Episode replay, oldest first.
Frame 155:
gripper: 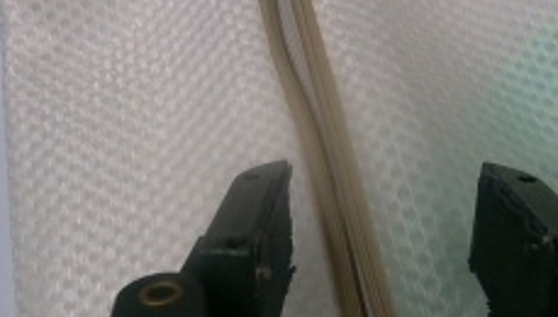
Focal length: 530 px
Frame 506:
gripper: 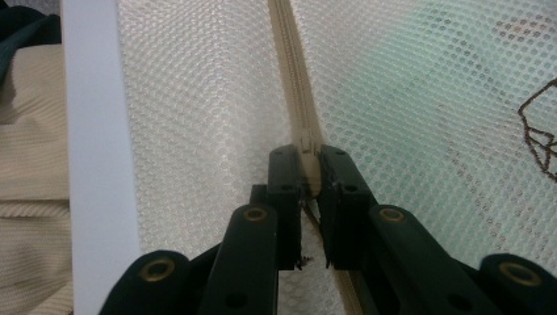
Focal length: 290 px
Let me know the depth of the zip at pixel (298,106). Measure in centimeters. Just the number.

12.2

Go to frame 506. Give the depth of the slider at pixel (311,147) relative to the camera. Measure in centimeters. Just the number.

10.7

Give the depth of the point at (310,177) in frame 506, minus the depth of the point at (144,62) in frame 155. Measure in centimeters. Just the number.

-5.3

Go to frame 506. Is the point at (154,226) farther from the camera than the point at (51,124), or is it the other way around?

point at (51,124)

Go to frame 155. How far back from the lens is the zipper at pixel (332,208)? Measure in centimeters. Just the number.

13.5

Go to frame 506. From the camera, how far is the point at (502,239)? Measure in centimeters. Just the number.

12.6

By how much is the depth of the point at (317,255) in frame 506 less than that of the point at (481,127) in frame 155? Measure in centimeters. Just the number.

4.1

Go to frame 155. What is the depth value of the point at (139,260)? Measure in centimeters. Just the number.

13.2

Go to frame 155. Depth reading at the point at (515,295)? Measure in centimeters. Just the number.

7.9

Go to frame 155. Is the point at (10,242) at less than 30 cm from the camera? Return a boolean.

true

